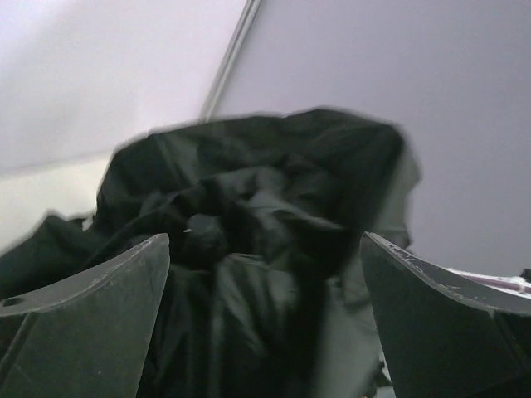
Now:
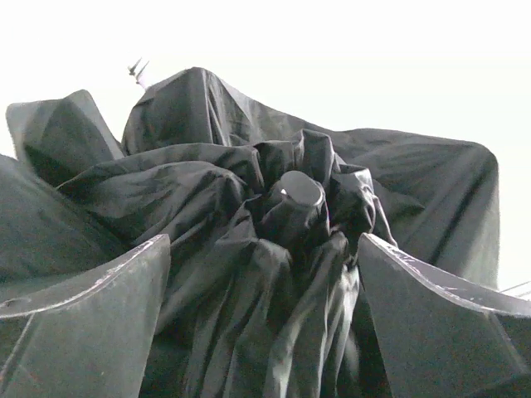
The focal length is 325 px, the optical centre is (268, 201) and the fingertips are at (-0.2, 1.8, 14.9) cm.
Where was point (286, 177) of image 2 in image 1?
[192, 219]
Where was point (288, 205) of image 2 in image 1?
[194, 238]
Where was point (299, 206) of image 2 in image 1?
[201, 237]
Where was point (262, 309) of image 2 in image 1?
[185, 313]
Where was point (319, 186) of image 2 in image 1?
[214, 220]
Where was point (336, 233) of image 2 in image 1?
[230, 250]
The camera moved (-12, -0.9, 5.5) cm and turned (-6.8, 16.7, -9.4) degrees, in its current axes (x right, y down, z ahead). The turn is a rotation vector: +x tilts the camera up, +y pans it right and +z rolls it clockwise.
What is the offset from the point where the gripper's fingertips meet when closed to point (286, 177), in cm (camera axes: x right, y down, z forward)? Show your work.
Match in image 1: (192, 219)
Lens distortion: small
Without the rotation = (192, 219) rotated by (6.8, -16.7, 9.4) degrees = (82, 157)
Parallax in x = 82 - 286 = -204 px
Pixels from centre = 82 - 268 = -186 px
Depth = (focal length * move right - pixels from centre * move ahead) / parallax = (325 * (-12) - (-186) * 5.5) / (-204) = (-3900 - (-1023)) / (-204) = -2877 / (-204) = 14.1 cm
Right of the camera = (x - centre x) * depth / focal length = (286 - 268) * 14.1 / 325 = 0.8 cm
Down from the camera = (y - centre y) * depth / focal length = (177 - 201) * 14.1 / 325 = -1.0 cm
From the fingertips = (right, down, depth) - fingertips = (0.8, -1.0, 14.1) - (-0.2, 1.8, 14.9) = (1.0, -2.8, -0.8) cm
Between the fingers? no
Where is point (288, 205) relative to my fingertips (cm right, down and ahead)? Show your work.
Match in image 1: (194, 238)
Lens distortion: small
Without the rotation = (194, 238) rotated by (6.8, -16.7, 9.4) degrees = (82, 179)
Parallax in x = 82 - 288 = -206 px
Pixels from centre = 82 - 268 = -186 px
Depth = (focal length * move right - pixels from centre * move ahead) / parallax = (325 * (-12) - (-186) * 5.5) / (-206) = (-3900 - (-1023)) / (-206) = -2877 / (-206) = 14.0 cm
Right of the camera = (x - centre x) * depth / focal length = (288 - 268) * 14.0 / 325 = 0.9 cm
Down from the camera = (y - centre y) * depth / focal length = (205 - 201) * 14.0 / 325 = 0.2 cm
From the fingertips = (right, down, depth) - fingertips = (0.9, 0.2, 14.0) - (-0.2, 1.8, 14.9) = (1.1, -1.6, -0.9) cm
Between the fingers? maybe
